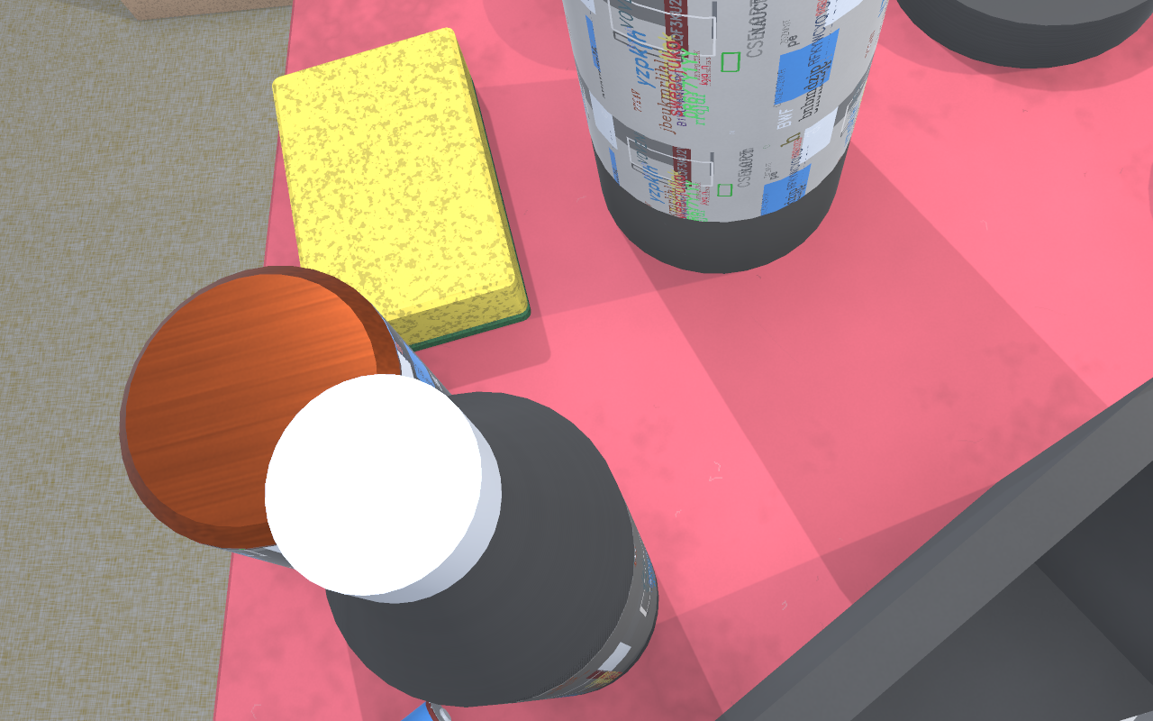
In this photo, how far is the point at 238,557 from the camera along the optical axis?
0.320 m

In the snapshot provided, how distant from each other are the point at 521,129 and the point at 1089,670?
265mm

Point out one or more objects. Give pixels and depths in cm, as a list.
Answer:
- sponge (402, 188): 32.0 cm

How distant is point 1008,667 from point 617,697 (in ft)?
0.384

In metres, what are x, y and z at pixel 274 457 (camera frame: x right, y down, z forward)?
(-0.041, 0.013, 0.127)

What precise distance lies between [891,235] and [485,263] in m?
0.143

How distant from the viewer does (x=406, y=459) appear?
125 mm

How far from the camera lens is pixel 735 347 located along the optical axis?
321 millimetres

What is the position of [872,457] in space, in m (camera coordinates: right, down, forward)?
(0.097, 0.032, 0.303)

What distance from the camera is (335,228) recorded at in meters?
0.318

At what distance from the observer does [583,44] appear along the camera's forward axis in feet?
0.802

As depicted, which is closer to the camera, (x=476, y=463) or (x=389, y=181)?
(x=476, y=463)

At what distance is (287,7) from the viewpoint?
1.458 metres

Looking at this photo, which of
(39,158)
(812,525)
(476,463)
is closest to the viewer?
(476,463)

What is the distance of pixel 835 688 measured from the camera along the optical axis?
0.564ft

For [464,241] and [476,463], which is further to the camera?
[464,241]

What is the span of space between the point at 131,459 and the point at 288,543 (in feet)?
0.327

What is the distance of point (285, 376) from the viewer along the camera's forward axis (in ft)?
0.672
